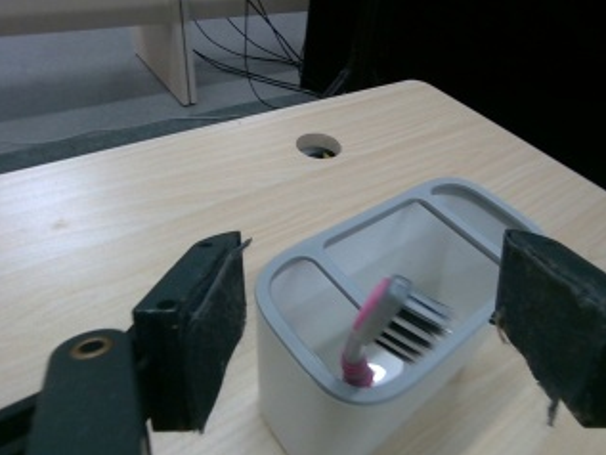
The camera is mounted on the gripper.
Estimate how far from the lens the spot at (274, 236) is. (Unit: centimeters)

34.8

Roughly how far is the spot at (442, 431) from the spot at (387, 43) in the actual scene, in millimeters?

1264

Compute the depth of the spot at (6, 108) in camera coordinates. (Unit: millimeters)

1599

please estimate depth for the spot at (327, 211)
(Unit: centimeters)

37.8

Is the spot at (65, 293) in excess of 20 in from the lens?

no

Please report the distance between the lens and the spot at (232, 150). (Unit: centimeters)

43.2

